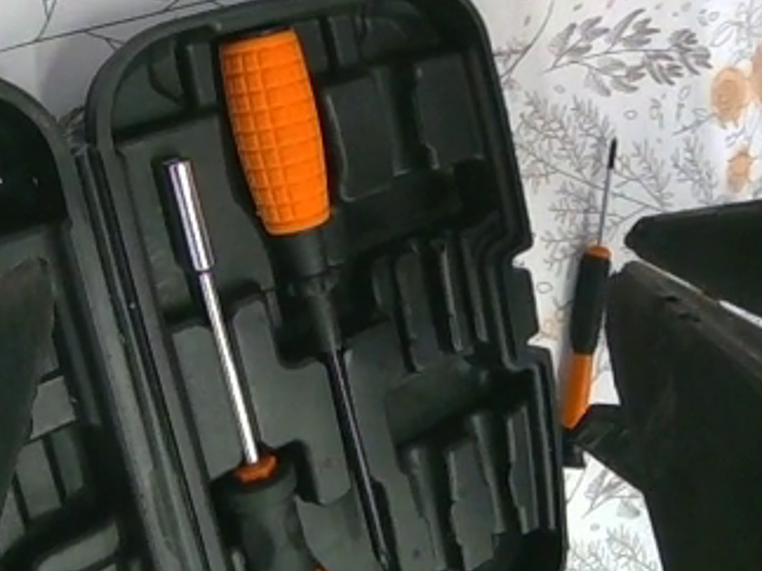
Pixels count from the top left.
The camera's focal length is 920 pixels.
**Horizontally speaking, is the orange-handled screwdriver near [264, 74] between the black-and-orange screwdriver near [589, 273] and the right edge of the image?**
no

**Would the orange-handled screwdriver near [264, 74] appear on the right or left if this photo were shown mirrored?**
right

